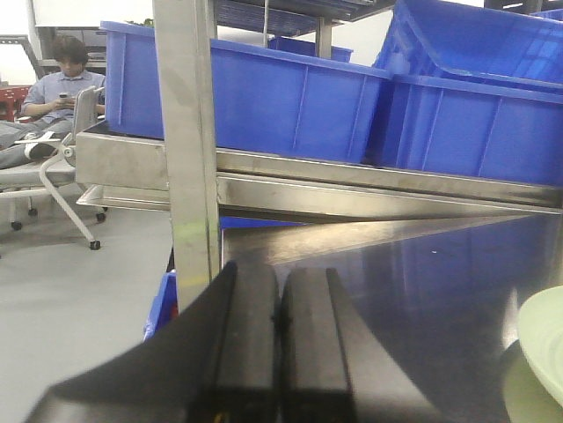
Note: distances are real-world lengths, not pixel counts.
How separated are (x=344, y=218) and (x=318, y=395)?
0.572m

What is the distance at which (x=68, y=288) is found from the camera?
6.651 ft

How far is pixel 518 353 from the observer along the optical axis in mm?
344

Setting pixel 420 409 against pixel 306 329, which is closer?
pixel 420 409

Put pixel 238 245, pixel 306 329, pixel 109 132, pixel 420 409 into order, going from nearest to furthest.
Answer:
pixel 420 409
pixel 306 329
pixel 238 245
pixel 109 132

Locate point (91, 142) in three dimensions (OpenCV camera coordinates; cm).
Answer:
(-23.4, -6.6, 57.1)

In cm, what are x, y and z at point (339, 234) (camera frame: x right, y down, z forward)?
(9.3, 5.6, 58.4)

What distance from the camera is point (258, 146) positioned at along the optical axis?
2.378 ft

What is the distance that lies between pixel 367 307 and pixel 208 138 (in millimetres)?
292

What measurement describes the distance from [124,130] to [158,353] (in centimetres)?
68.5

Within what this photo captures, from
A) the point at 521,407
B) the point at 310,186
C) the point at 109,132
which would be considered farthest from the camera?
the point at 109,132

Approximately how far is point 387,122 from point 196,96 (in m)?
0.375

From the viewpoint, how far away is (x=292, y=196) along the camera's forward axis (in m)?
0.609

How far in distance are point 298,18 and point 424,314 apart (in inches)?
52.24

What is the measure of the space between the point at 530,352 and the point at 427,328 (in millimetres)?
86

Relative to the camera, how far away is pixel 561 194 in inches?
28.33

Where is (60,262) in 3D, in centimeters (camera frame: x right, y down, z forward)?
(-109.3, 36.0, 228.3)

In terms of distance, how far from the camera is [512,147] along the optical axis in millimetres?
709

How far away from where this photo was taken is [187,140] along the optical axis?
1.823 feet

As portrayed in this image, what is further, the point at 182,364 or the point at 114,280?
the point at 114,280

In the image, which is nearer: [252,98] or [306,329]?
[306,329]

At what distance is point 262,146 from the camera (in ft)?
2.383

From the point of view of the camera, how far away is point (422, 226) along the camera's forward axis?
0.617m
